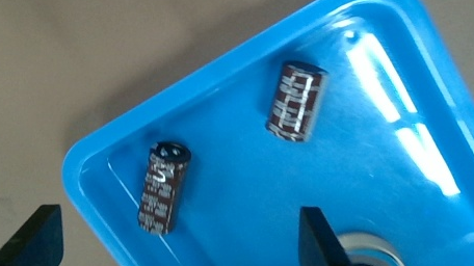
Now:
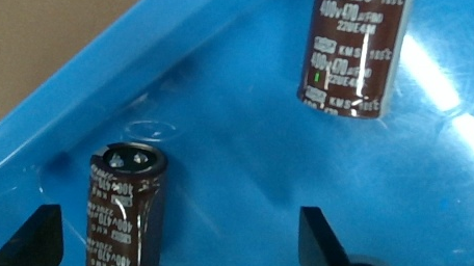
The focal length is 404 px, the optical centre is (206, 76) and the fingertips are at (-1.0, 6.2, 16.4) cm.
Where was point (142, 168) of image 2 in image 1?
[178, 157]
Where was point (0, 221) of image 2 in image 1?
[90, 182]
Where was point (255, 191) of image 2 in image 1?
[237, 174]
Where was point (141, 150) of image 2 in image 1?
[176, 147]
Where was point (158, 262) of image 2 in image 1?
[179, 210]
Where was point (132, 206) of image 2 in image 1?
[173, 177]
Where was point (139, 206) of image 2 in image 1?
[177, 177]
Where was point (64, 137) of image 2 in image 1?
[133, 137]
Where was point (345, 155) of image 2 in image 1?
[288, 158]
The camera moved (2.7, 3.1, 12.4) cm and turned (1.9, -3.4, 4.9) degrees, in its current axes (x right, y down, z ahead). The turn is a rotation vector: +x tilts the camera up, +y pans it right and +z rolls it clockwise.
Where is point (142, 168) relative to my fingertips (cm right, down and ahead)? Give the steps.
Same point in image 1: (178, 157)
Lens distortion: small
Without the rotation = (178, 157) rotated by (-1.9, 3.4, -4.9) degrees = (210, 172)
Disparity in x = 210 - 142 = 68 px
Pixels from centre = 210 - 206 = 4 px
Depth = (focal length · move right - pixels from centre · move ahead) / disparity = (404 · 2.7 - 4 · 12.4) / 68 = (1090.8 - 49.6) / 68 = 1041.2 / 68 = 15.3 cm
Right of the camera = (x - centre x) · depth / focal length = (142 - 206) · 15.3 / 404 = -2.4 cm
Down from the camera = (y - centre y) · depth / focal length = (168 - 76) · 15.3 / 404 = 3.5 cm
From the fingertips = (right, down, depth) - fingertips = (-2.4, 3.5, 15.3) - (-1.0, 6.2, 16.4) = (-1.4, -2.7, -1.1) cm
Between the fingers? no
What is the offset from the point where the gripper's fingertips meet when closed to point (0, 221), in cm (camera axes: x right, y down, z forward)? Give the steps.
Same point in image 1: (90, 182)
Lens distortion: small
Without the rotation = (90, 182) rotated by (-1.9, 3.4, -4.9) degrees = (124, 203)
Disparity in x = 124 - 0 = 124 px
Pixels from centre = 124 - 206 = -82 px
Depth = (focal length · move right - pixels from centre · move ahead) / disparity = (404 · 2.7 - (-82) · 12.4) / 124 = (1090.8 - (-1016.8)) / 124 = 2107.6 / 124 = 17.0 cm
Right of the camera = (x - centre x) · depth / focal length = (0 - 206) · 17.0 / 404 = -8.7 cm
Down from the camera = (y - centre y) · depth / focal length = (221 - 76) · 17.0 / 404 = 6.1 cm
From the fingertips = (right, down, depth) - fingertips = (-8.7, 6.1, 17.0) - (-1.0, 6.2, 16.4) = (-7.7, -0.1, 0.6) cm
Between the fingers? no
